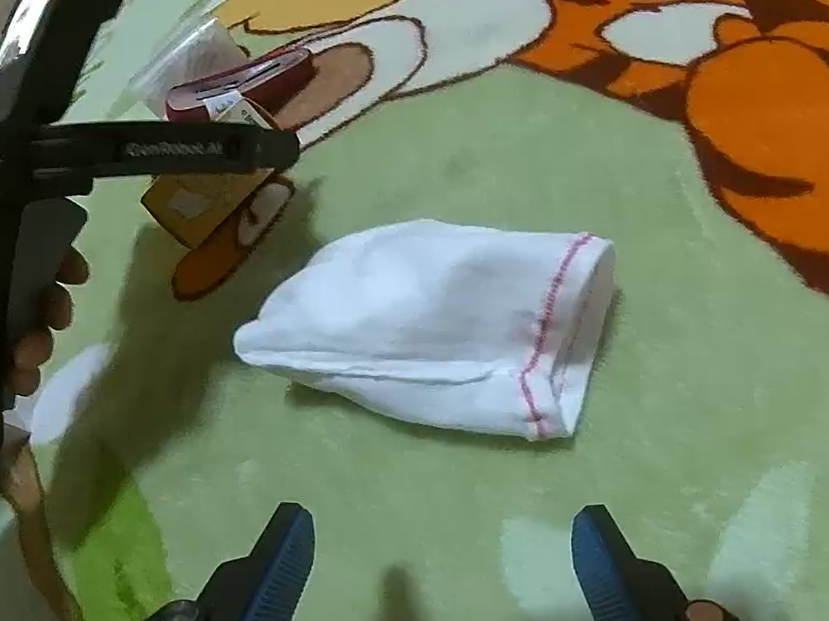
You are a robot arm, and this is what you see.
The white sock measures 7.1 cm across.
Along the camera's viewing axis, the white sock is 16.4 cm out.
The camera is separated from the box by 24.3 cm.
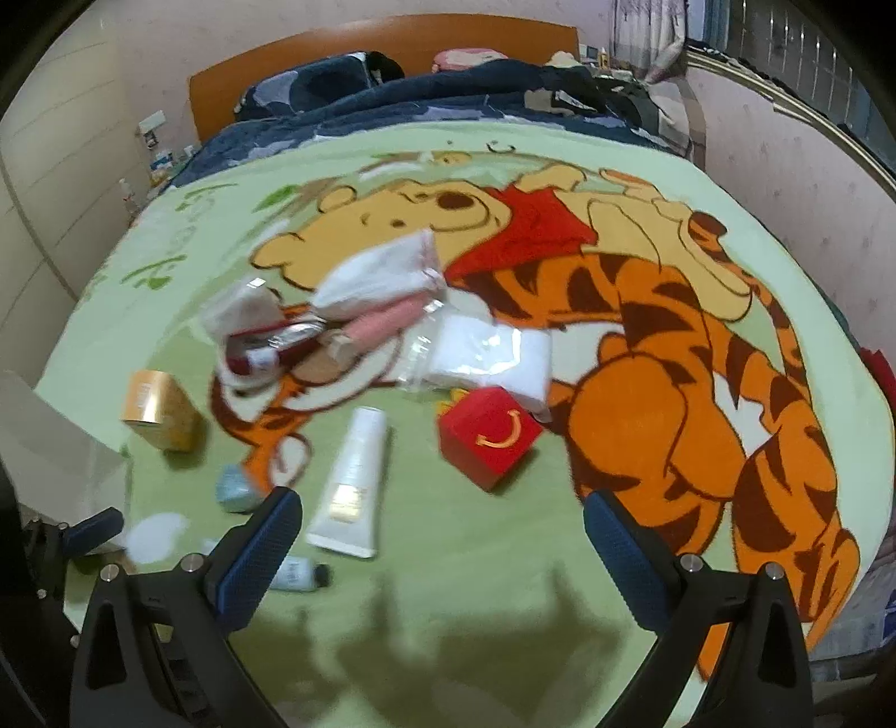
The red box measures 6.2 cm across.
Along the camera's viewing axis, the red-and-white pouch is 29.3 cm out.
The camera is separated from the cream tube located at (x=352, y=476) by 22.2 cm.
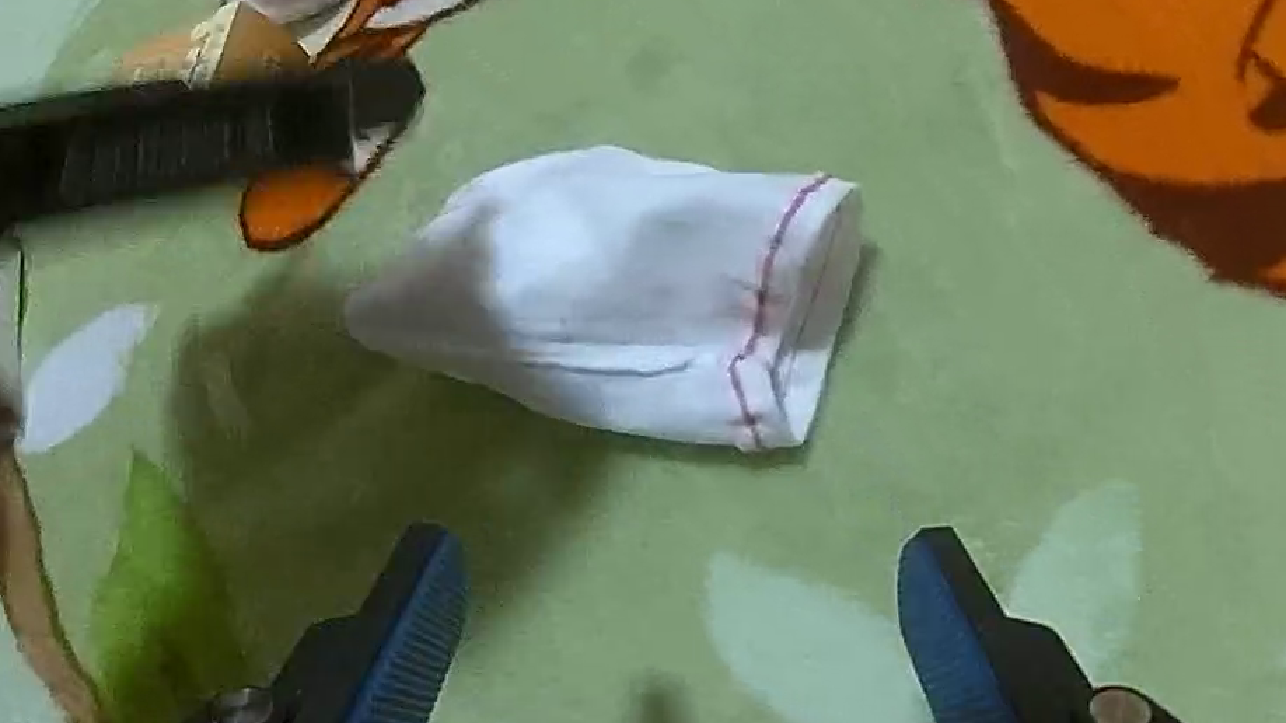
The white cloth pouch measures 7.2 cm across.
Along the camera's viewing axis, the white cloth pouch is 20.8 cm out.
The camera is separated from the orange box by 27.9 cm.
